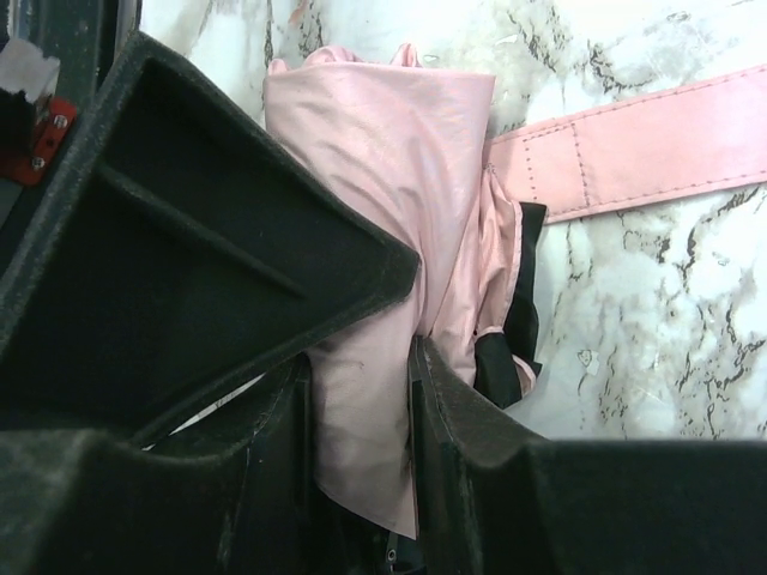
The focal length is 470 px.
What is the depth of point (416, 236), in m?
0.11
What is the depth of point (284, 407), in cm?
9.7
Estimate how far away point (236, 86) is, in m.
0.19
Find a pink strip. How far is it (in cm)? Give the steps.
Location: (651, 149)
Endpoints: (623, 102), (649, 203)
Span in the image = sqrt((649 - 623)^2 + (203 - 102)^2) = 104 px
Physical span ≈ 3.0 cm
Depth = focal length * physical span / span in the image = 470 * 3.0 / 104 = 13.6 cm
